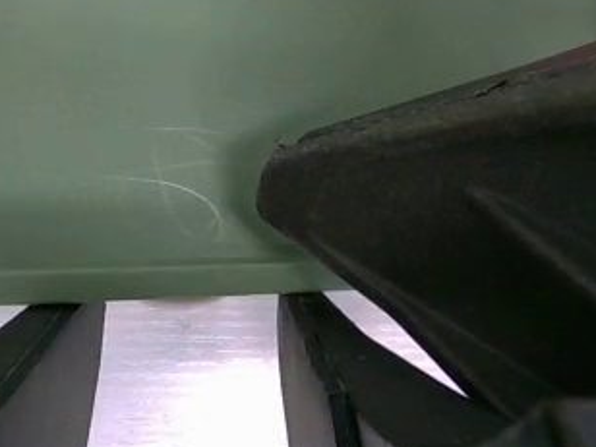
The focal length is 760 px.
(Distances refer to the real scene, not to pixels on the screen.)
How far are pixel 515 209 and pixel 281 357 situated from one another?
7.1cm

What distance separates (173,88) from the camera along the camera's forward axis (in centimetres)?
12.5

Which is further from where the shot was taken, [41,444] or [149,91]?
[149,91]

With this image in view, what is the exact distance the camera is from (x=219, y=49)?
0.127 m

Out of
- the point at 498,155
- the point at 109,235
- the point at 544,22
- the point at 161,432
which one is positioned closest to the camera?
the point at 498,155

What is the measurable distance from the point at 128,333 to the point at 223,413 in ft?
0.113

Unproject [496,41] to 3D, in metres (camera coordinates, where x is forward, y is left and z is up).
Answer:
(0.143, -0.036, 0.034)

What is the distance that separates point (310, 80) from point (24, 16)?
0.049 meters

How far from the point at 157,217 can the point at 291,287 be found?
1.03 inches

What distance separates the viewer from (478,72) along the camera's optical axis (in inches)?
5.62

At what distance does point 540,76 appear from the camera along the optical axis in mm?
93

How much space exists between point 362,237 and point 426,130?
0.066 feet

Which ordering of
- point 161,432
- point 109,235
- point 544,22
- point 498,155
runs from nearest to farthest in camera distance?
point 498,155, point 109,235, point 544,22, point 161,432

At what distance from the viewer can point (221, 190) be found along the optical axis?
12.9 cm

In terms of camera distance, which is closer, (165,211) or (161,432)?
(165,211)

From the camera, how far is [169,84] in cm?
12.5

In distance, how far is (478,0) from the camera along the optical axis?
0.142m

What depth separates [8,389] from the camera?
0.087 metres

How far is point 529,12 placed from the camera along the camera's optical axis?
14.5 centimetres

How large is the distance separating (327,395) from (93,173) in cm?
5.7

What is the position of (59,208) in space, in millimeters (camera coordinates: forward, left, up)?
(121, 39, 3)

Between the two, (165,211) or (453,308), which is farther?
(165,211)

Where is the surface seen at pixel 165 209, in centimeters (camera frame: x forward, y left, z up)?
(12.6, 2.2, 0.2)
